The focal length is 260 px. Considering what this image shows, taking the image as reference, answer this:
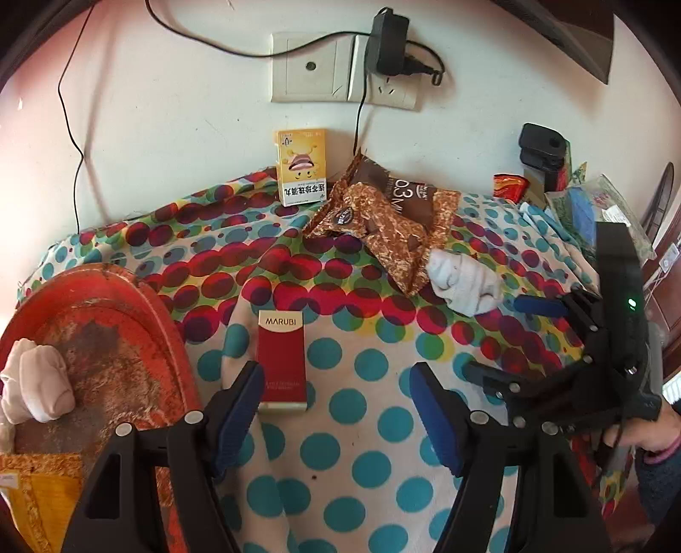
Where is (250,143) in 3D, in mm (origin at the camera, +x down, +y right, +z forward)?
(-171, -97, 250)

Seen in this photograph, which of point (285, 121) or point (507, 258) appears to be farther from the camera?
point (507, 258)

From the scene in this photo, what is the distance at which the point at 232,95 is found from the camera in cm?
20.0

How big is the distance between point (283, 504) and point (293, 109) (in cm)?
33.8

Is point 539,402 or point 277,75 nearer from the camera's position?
point 539,402

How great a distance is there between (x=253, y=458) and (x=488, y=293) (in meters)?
0.205

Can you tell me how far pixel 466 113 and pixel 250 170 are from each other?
11.61 inches

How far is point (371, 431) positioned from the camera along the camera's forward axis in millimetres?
146

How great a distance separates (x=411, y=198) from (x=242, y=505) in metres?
0.257

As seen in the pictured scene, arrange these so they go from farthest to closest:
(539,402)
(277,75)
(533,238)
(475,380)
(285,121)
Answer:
(533,238) > (285,121) > (277,75) > (475,380) > (539,402)

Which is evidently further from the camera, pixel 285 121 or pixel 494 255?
pixel 494 255

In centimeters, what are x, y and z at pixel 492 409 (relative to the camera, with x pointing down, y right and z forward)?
(8.5, 11.6, 15.5)

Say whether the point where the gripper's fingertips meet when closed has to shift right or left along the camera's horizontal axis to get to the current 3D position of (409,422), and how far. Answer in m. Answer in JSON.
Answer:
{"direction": "right", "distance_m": 0.048}

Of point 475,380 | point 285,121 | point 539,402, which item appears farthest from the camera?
point 285,121

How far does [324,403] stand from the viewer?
0.510 ft

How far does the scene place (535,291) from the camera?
23.7 cm

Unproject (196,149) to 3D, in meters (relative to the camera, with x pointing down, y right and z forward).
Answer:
(-0.165, -0.161, 0.235)

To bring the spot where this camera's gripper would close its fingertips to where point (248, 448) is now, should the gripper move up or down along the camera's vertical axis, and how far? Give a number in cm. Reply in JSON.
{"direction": "down", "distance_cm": 4.7}

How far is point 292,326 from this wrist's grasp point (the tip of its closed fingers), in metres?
0.040

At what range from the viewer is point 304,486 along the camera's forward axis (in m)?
0.121

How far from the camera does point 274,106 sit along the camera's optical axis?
22.3 centimetres

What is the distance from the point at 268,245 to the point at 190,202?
0.104m

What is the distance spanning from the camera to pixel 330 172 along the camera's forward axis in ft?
0.998

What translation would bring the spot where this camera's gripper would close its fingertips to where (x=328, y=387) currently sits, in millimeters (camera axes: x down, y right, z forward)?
(26, -5, 32)

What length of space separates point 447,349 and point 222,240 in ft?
0.748

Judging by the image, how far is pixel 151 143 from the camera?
20.6 centimetres

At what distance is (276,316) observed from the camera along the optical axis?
0.520ft
